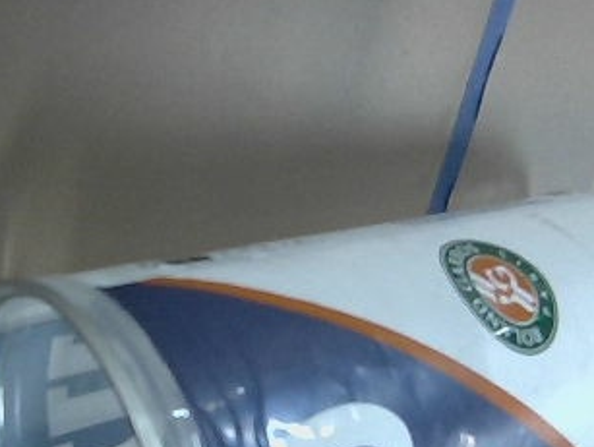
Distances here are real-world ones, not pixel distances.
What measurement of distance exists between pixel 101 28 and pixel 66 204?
3.5 centimetres

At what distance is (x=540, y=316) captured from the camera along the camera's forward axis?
0.638ft

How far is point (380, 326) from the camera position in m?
0.163

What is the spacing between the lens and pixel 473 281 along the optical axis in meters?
0.188

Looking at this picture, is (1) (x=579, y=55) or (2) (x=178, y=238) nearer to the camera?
(2) (x=178, y=238)

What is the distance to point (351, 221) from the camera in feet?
0.788

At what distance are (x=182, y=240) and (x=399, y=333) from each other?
0.059 m

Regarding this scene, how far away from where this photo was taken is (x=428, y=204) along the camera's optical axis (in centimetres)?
26.2

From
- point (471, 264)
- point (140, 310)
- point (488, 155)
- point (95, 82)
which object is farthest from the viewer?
point (488, 155)

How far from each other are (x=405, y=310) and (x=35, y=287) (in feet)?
0.222

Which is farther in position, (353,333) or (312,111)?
(312,111)

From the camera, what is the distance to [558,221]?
0.228 meters

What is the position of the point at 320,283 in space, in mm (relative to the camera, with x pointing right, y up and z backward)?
(4, -11, -165)

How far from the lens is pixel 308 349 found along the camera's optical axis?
5.92 inches

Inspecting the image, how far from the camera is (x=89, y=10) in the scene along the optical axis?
0.528 ft

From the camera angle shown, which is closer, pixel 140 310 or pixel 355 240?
pixel 140 310

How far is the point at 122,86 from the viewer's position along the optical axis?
0.172 m

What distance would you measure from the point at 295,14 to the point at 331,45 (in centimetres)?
1.5

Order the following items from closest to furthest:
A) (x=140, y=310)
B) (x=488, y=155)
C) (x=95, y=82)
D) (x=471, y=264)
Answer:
1. (x=140, y=310)
2. (x=95, y=82)
3. (x=471, y=264)
4. (x=488, y=155)

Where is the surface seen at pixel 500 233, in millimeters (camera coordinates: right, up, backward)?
(46, -2, -210)

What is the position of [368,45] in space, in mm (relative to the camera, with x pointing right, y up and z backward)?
(17, 42, -216)

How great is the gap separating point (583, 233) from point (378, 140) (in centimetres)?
5.5

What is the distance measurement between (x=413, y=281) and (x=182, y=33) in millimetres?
66
